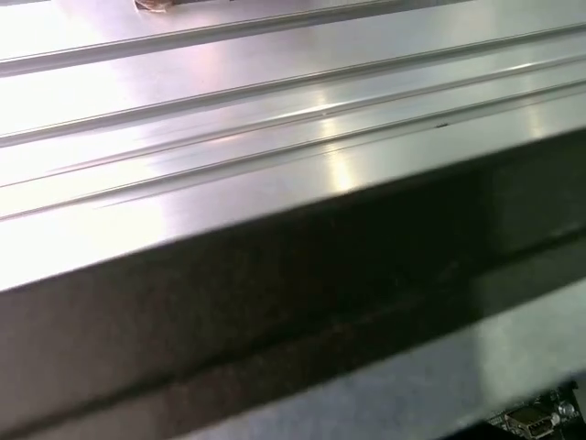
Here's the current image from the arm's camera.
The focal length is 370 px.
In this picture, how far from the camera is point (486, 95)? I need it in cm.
approximately 22.1 centimeters
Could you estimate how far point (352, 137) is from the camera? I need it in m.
approximately 0.202 meters
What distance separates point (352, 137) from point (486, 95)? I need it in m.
approximately 0.093 meters
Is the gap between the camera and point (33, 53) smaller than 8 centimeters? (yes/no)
no
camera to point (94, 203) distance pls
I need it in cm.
approximately 17.5 centimeters
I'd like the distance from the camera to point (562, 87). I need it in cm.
approximately 22.8 centimeters
